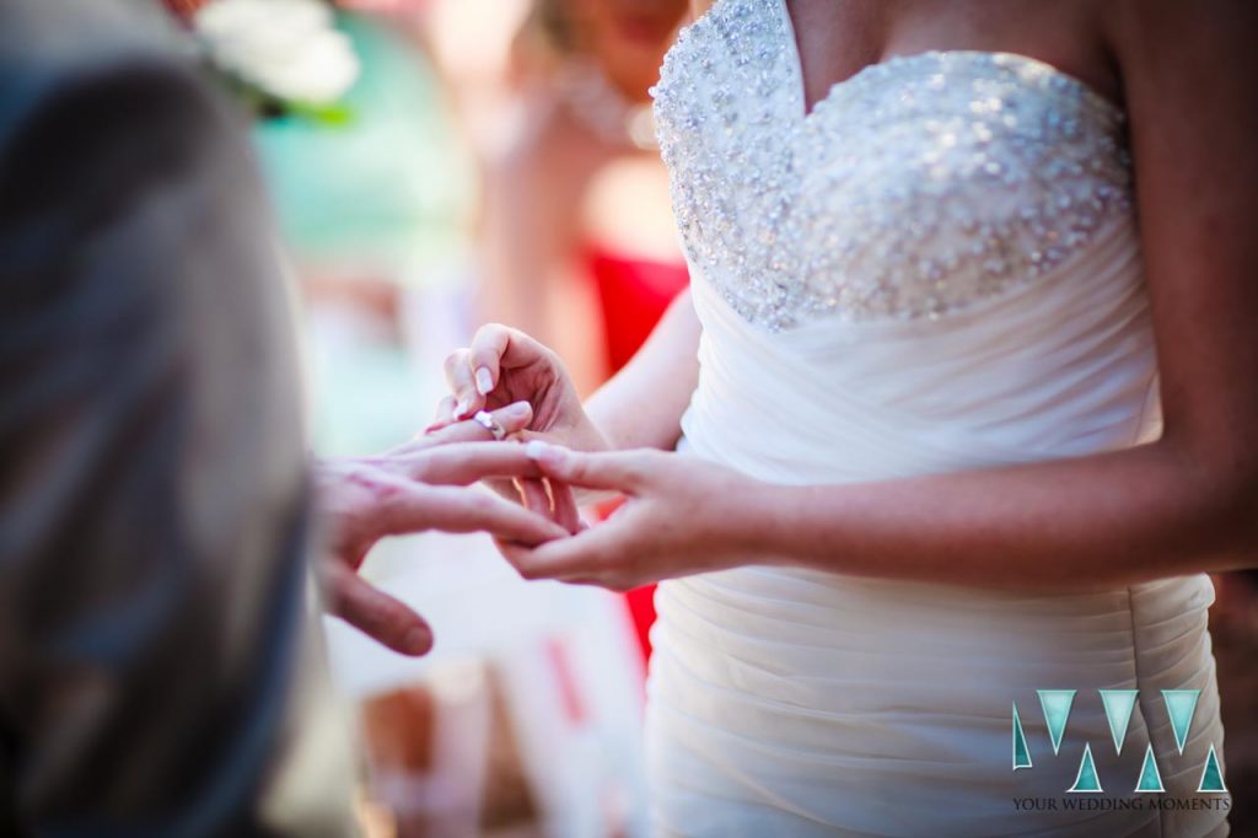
* **foreground pick, pixel column 75, row 113 vs the necklace:** Pixel column 75, row 113.
* **range to pixel column 816, row 685:** 35 inches.
* **camera-nearest of pixel column 205, row 157 and pixel column 645, row 36:** Pixel column 205, row 157.
* **pixel column 205, row 157 to pixel column 816, row 685 straight line:** 17 inches.
